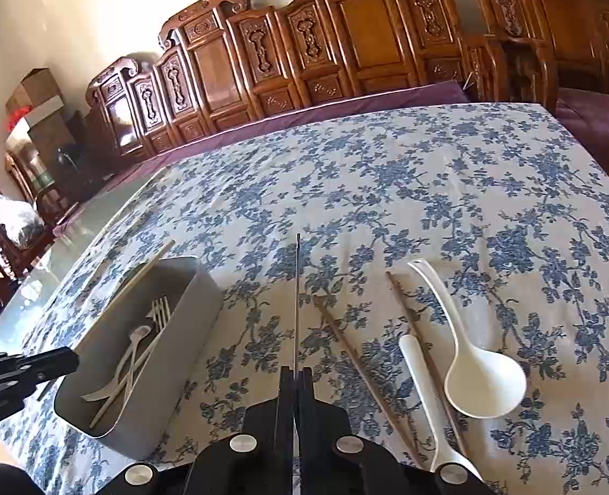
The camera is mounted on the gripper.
- Does the point at (34,311) or the point at (308,454) sit farther from the camera?
- The point at (34,311).
- Would you say the point at (177,313) sits under 8 inches away from the camera?
- No.
- Depth check: is the point at (531,421) in front of the point at (420,196) from the camera's point of view?
- Yes.
- what depth is the point at (379,417) at
- 8.0 inches.
- Depth estimate for the point at (118,392), please.
- 11.4 inches.
